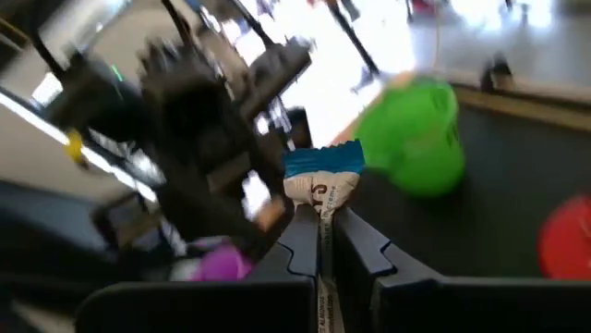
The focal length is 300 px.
The black table seen at 517,147 is at a depth of 0.451 metres.
Comparing how far the purple bowl seen at 222,265 and the surface at 240,139 are from the camera, the farther is the purple bowl seen at 222,265.
Ranking the surface at 552,271 and the blue-and-white wrapped candy seen at 322,180 by depth, the farther comes out as the surface at 552,271.
The distance from the camera to the surface at 174,302 is 0.034 metres.
The camera is separated from the surface at 237,228 by 0.193 metres.
